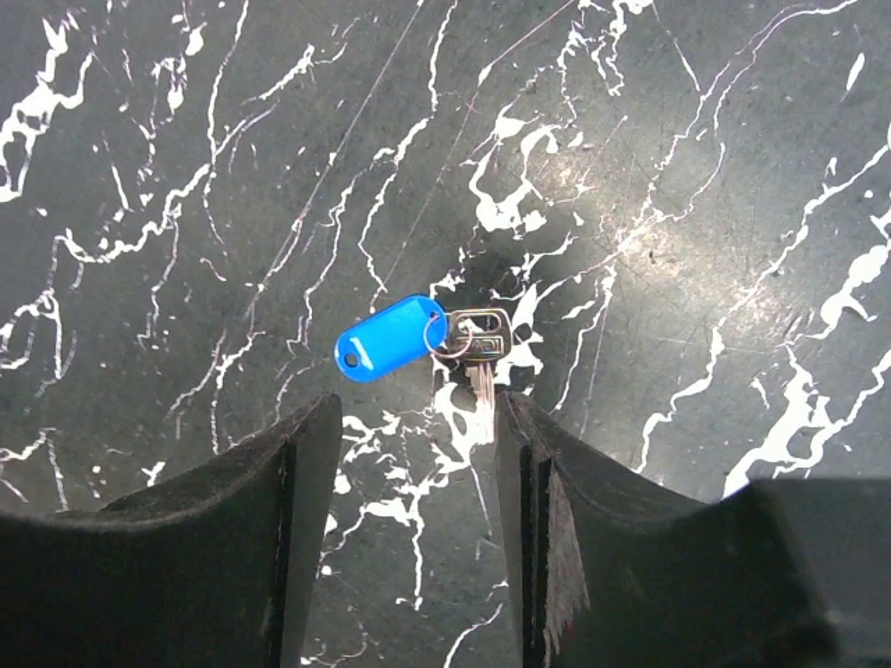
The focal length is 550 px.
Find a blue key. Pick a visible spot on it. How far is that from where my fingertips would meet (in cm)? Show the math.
Where the fingertips would meet: pixel (416, 401), depth ≈ 14.9 cm
Blue key: pixel (384, 341), depth ≈ 21.1 cm
Ahead = object depth − fingertip depth = 21.1 − 14.9 = 6.2 cm
Right of the fingertips ≈ -1.6 cm
Down from the fingertips ≈ -1.6 cm
Distance = √(ahead² + right² + down²) = √(6.2² + (-1.6)² + (-1.6)²) = 6.6 cm
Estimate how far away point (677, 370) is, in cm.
19.6
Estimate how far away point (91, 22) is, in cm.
21.4
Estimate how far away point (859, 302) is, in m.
0.181
